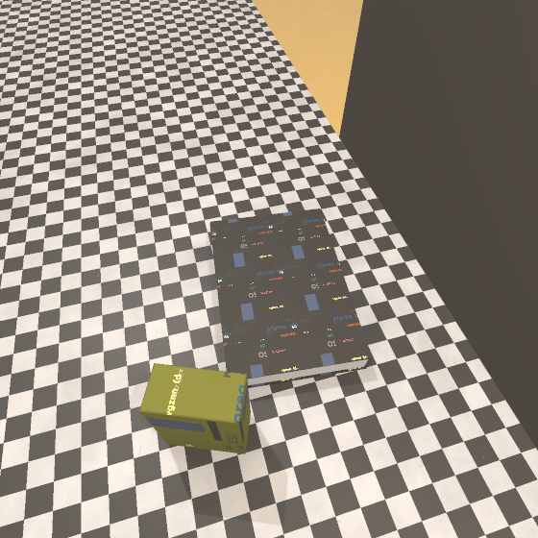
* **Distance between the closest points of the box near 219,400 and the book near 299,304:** 1.6 cm
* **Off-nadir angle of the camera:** 36°
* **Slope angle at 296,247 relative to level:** 0°
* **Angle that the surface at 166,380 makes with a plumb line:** 90°
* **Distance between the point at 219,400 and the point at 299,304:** 13.8 cm
